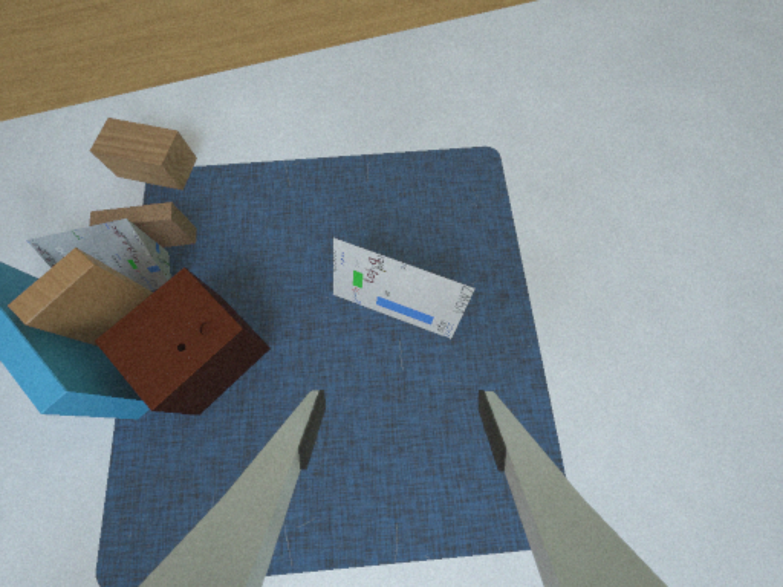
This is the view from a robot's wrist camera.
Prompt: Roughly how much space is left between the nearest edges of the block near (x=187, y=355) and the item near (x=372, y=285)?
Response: approx. 8 cm

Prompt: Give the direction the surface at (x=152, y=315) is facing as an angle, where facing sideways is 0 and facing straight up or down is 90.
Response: approx. 90 deg

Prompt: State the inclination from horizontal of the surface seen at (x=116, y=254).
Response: approx. 62 deg

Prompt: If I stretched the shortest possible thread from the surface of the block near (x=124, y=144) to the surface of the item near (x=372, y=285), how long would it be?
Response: approx. 20 cm

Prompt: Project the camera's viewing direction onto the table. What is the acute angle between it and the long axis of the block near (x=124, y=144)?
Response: approx. 78 deg

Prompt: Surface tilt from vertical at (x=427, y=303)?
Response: approx. 19 deg

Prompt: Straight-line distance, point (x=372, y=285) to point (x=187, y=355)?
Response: approx. 16 cm

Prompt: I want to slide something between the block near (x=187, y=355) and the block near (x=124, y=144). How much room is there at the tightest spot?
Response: approx. 13 cm

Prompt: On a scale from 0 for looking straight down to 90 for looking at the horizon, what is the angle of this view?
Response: approx. 19 deg

